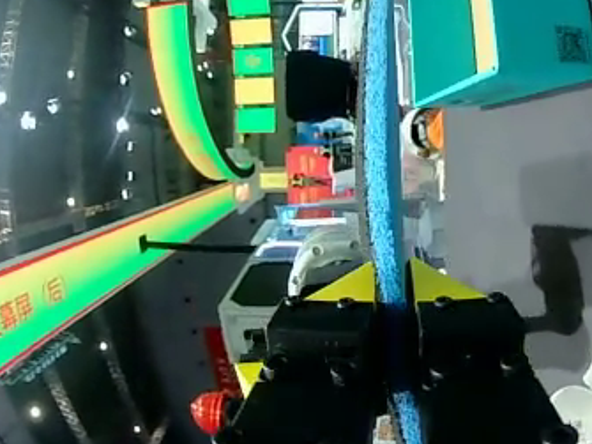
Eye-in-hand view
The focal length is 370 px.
Range to the surface at <174, 68>? Reply in plain English. Roughly 7.1 m from the viewpoint.
Please estimate how far the surface at <174, 165> lies from the surface at <126, 200>. Reply in plain English. Looks like 1.5 m.
Distance, the surface at <576, 186> to the surface at <174, 68>? Reply in plain English. That's roughly 7.9 m.
Is the gap between the camera and the surface at <209, 382> smaller than 20 m? Return a boolean. true
So how far away from us is the surface at <569, 312> in this picture? Reply in plain English. It's 0.4 m away.
Let me know the depth of the surface at <576, 186>. Reply in plain English. 0.4 m, roughly.
